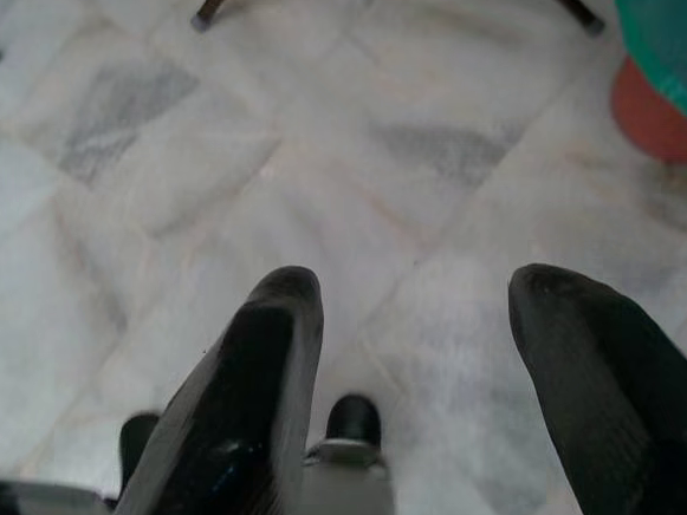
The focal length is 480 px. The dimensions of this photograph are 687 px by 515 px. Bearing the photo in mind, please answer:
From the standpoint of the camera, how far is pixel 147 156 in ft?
2.52

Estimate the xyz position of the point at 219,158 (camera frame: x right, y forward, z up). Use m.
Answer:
(-0.194, 0.747, 0.155)

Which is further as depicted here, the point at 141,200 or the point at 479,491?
the point at 141,200

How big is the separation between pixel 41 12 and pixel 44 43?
0.07 metres

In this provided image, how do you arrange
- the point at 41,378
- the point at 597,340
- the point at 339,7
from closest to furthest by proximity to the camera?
the point at 597,340 → the point at 41,378 → the point at 339,7

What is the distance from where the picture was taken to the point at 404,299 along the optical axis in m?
0.66

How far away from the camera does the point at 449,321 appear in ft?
2.12

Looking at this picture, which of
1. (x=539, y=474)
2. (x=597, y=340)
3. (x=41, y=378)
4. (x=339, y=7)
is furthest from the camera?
(x=339, y=7)

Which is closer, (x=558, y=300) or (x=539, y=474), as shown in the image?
(x=558, y=300)

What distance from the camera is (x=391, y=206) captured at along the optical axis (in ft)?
2.28

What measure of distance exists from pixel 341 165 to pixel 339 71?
169mm

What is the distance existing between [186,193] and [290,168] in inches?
6.56

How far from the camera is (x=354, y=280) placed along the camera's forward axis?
676 mm

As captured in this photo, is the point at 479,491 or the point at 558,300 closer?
the point at 558,300

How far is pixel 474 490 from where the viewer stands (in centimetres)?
60.2

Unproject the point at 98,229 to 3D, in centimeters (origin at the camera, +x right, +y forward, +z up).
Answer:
(-38.1, 74.7, 4.3)

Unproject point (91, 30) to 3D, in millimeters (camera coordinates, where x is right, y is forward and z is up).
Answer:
(-453, 858, 410)

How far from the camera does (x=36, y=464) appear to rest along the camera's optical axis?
0.68m

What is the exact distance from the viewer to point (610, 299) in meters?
0.07

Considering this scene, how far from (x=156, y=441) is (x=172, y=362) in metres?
0.67

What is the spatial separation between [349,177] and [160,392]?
0.41 metres

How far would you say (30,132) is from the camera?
820 mm

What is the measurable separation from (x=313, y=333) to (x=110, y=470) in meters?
0.71
